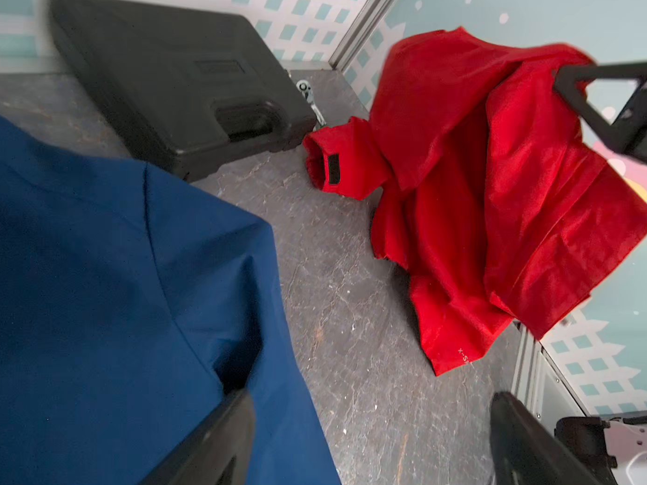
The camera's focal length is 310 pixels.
Q: How far forward until the jaws are level with the dark tool case @ (186, 83)? In centimetres, please. A rough figure will do. Answer in a sentence.
A: The forward offset of the dark tool case @ (186, 83) from the gripper's fingertips along the gripper's axis is 31 centimeters.
Q: Would the jaws have to travel up or down in the wrist-cam image to be aimed directly at the dark tool case @ (186, 83)? Answer in a sentence.
A: For the jaws to point directly at the dark tool case @ (186, 83), the camera frame direction is up.
Q: The dark tool case @ (186, 83), left or right of the fingertips, and how much? In centimetres, please. A rough figure will do. Answer in a sentence.
A: To be in line with the dark tool case @ (186, 83), the fingertips should slide 20 centimeters to the left.
